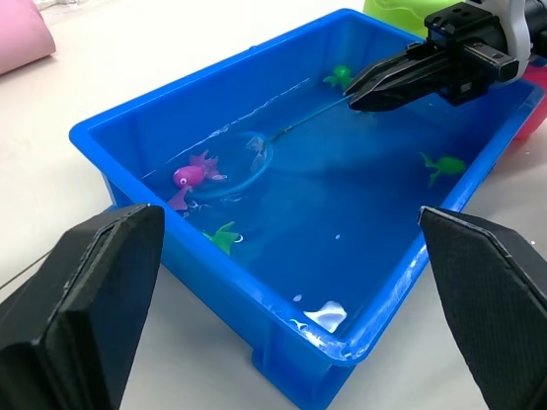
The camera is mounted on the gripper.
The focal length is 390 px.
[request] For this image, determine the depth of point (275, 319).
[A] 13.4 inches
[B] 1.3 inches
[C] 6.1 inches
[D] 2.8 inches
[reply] C
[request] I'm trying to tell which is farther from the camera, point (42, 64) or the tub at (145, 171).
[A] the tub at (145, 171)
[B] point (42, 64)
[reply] B
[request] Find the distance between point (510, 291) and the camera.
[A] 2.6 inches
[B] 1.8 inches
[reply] A
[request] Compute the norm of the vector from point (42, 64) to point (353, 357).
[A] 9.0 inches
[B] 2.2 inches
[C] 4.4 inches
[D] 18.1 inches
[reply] D
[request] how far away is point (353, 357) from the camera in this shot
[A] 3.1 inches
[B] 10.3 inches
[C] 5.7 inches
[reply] C
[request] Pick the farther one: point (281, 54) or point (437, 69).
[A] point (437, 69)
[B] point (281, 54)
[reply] B
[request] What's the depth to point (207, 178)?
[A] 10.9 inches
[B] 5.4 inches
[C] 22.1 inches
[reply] A
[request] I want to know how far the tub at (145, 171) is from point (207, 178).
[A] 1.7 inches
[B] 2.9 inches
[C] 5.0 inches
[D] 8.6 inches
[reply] A
